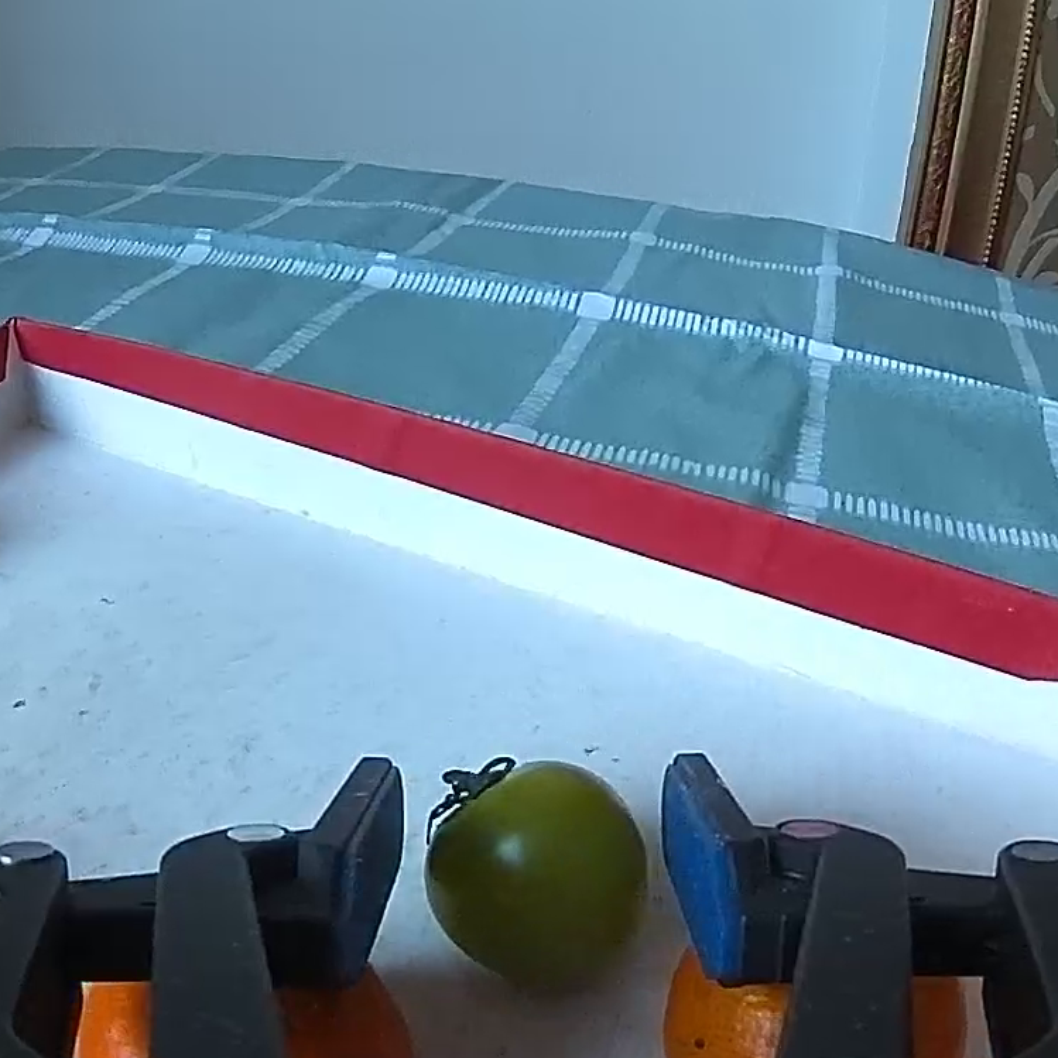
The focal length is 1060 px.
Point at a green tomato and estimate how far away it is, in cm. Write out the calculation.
Pixel: (538, 873)
Endpoints: (424, 868), (647, 884)
Apparent size = sqrt((647 - 424)^2 + (884 - 868)^2) = 224 px
Physical size: about 3.4 cm
Depth = focal length * physical size / apparent size = 1060 * 3.4 / 224 = 16.1 cm
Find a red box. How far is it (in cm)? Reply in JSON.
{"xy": [545, 496], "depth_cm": 23.9}
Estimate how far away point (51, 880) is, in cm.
8.1
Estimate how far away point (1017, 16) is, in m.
0.623
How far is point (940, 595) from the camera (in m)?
0.211
